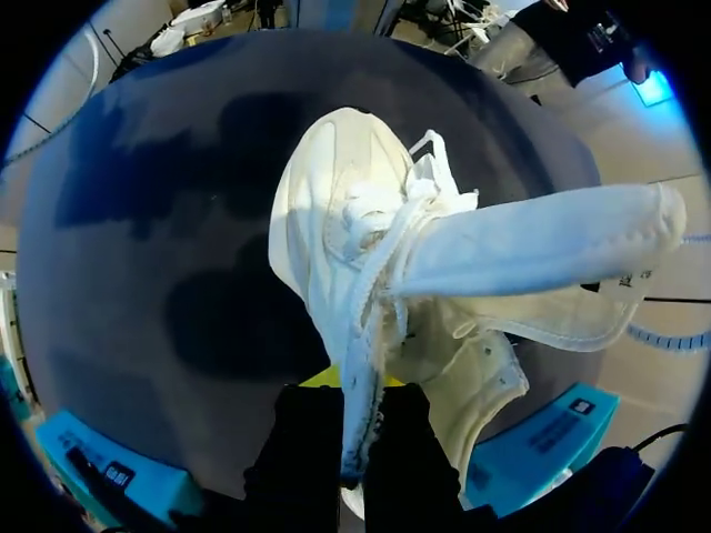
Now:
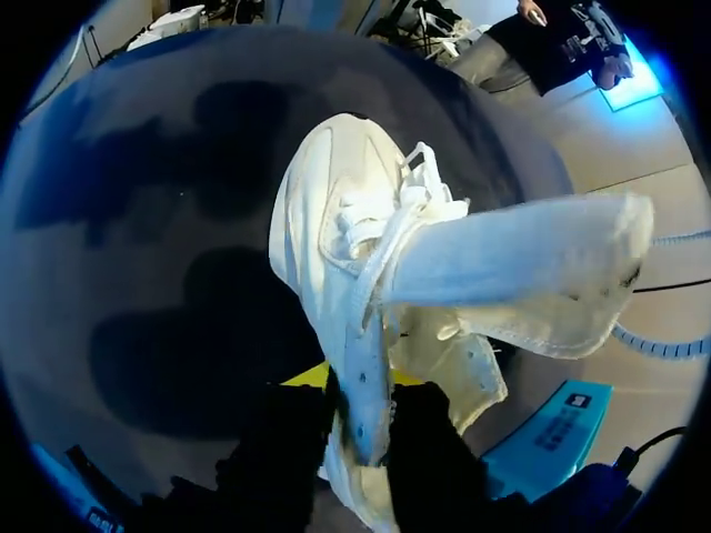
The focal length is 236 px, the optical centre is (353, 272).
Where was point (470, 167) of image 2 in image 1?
[488, 163]
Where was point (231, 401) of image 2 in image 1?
[251, 371]
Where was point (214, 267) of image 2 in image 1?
[242, 259]
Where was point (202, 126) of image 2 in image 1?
[227, 134]
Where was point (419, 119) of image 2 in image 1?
[435, 116]
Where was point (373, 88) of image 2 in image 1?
[389, 87]
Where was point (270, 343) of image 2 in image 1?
[286, 324]
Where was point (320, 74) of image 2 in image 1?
[335, 77]
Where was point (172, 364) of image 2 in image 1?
[204, 338]
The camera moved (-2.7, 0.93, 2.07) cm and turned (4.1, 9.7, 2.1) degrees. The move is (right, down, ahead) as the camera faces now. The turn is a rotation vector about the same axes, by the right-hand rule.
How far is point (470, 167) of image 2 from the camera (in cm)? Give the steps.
Match in image 1: (488, 163)
Lens distortion: too large to triangulate
Estimated depth ≈ 24.9 cm
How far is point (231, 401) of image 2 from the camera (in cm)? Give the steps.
Match in image 1: (251, 371)
Lens distortion: too large to triangulate
Estimated depth ≈ 13.9 cm
